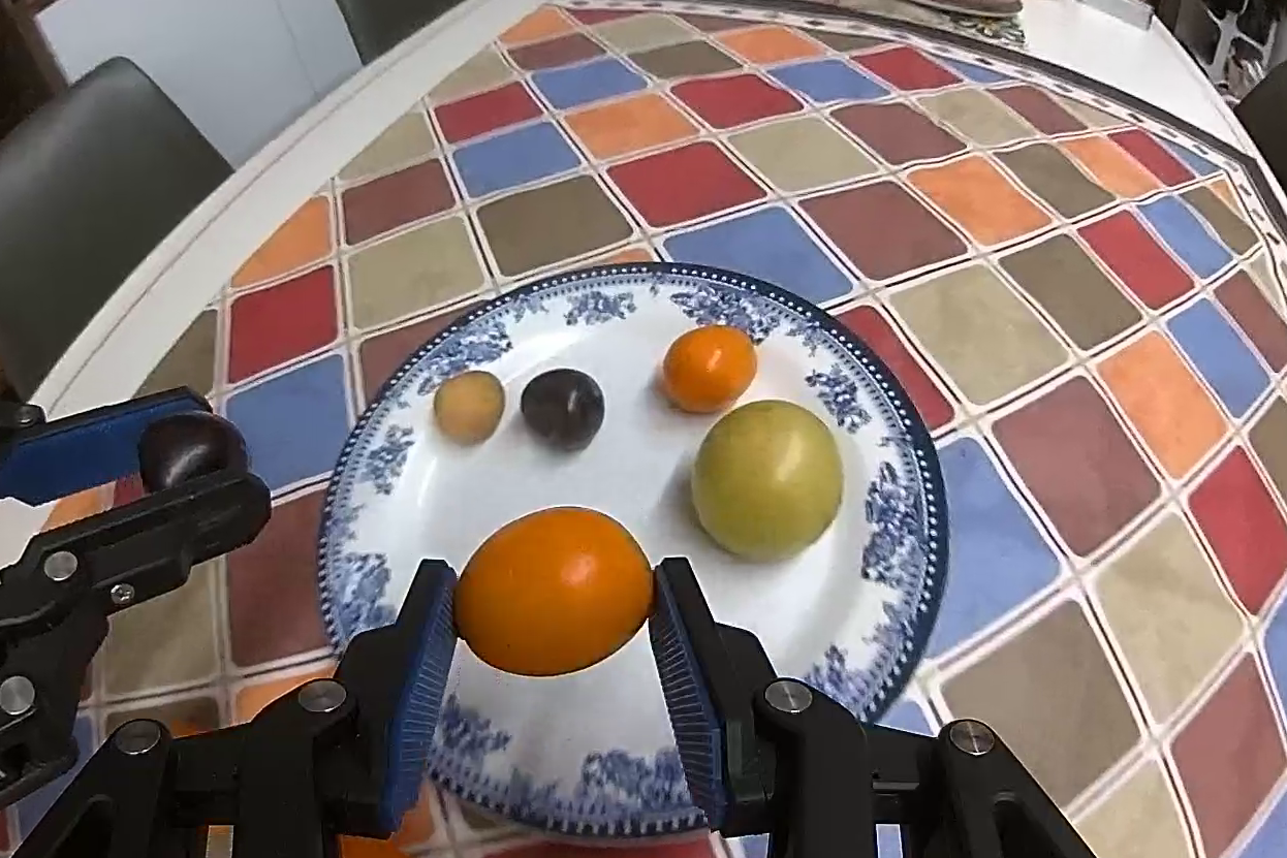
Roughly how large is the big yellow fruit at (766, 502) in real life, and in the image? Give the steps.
Real span ~ 4.7 cm
Endpoints: (766, 401), (766, 560)
Apparent span = 560 - 401 = 159 px
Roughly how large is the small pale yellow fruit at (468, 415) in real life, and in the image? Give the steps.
Real span ~ 2.6 cm
Endpoints: (468, 372), (468, 444)
Apparent span = 444 - 372 = 72 px
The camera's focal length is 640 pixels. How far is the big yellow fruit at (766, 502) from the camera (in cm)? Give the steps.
Distance from the camera = focal length * real span / apparent span = 640 * 4.7 / 159 = 18.9 cm
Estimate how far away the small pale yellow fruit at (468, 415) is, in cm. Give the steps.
Distance from the camera = focal length * real span / apparent span = 640 * 2.6 / 72 = 23.1 cm
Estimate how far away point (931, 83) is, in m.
0.357
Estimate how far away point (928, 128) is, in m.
0.323
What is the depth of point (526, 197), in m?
0.336
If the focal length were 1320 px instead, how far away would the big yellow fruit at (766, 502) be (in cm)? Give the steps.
Distance from the camera = focal length * real span / apparent span = 1320 * 4.7 / 159 = 39.0 cm
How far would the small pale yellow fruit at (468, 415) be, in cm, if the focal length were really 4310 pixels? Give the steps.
Distance from the camera = focal length * real span / apparent span = 4310 * 2.6 / 72 = 155.6 cm
